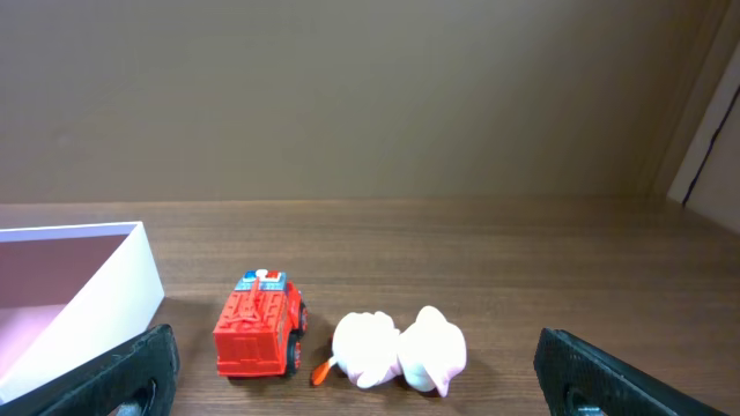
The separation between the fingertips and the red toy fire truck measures 202 mm.
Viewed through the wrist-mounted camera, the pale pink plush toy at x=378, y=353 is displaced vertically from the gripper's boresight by 152 mm down.
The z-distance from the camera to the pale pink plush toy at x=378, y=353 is 290 mm.
